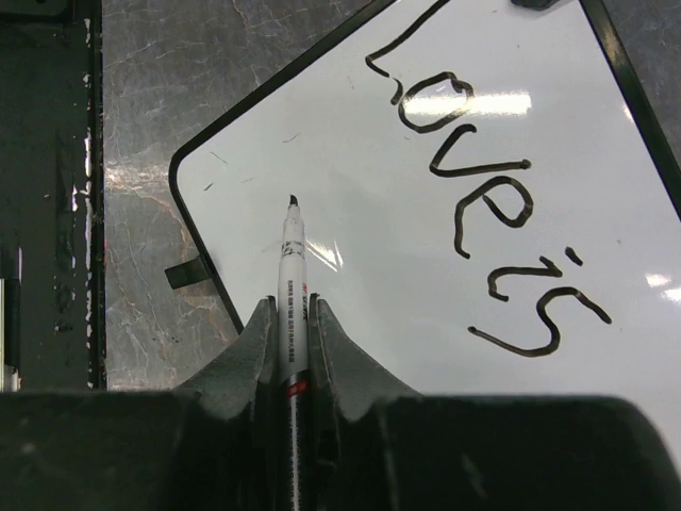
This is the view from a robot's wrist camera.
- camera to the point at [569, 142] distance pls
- 17.7 centimetres
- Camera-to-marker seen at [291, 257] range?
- 16.0 centimetres
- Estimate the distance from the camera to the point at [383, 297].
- 22.0 centimetres
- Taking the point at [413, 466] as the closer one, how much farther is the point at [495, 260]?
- 16.5 centimetres
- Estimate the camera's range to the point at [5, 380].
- 24.9 centimetres
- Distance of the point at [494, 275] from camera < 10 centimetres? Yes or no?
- No
